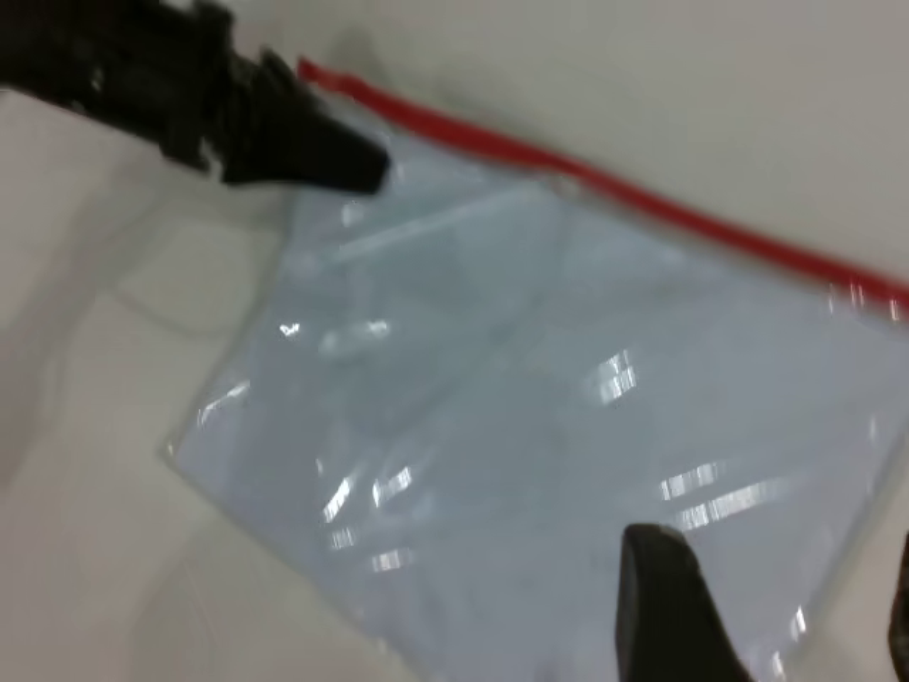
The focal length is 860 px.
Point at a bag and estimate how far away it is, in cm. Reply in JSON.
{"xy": [539, 384], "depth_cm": 35.7}
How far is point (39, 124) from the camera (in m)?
0.56
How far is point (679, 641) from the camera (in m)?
0.09
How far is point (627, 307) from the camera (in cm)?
35.3
